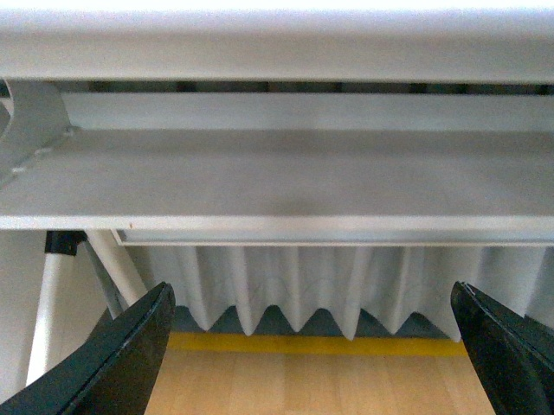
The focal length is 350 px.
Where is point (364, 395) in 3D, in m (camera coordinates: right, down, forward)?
(0.190, 0.394, 0.739)

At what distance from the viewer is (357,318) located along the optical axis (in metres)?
0.807

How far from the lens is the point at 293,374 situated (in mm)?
775

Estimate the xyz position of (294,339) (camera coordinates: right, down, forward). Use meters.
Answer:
(0.044, 0.310, 0.842)

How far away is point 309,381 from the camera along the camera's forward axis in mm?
763

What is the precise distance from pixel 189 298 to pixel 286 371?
0.933 feet

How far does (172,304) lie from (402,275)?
743 mm

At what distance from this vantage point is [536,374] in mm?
70

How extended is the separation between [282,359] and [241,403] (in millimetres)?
132

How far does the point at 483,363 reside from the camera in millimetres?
84

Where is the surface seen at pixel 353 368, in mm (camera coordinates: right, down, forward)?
(175, 356, 783)

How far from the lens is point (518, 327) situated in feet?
0.251

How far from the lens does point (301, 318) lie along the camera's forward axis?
817 millimetres

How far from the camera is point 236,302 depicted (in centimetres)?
81.3

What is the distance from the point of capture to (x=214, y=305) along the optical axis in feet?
2.754

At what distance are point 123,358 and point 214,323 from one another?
0.836 m
